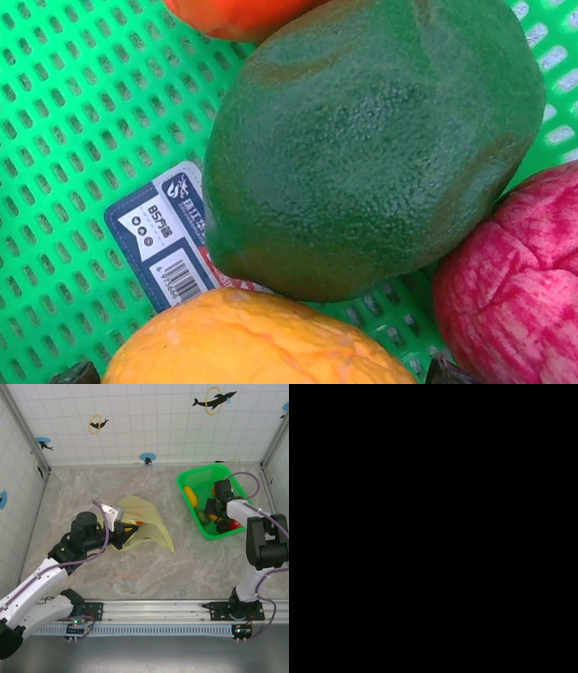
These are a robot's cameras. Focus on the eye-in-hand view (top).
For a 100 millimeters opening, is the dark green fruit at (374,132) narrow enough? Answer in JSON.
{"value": true}
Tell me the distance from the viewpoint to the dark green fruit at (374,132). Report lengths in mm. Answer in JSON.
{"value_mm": 75}
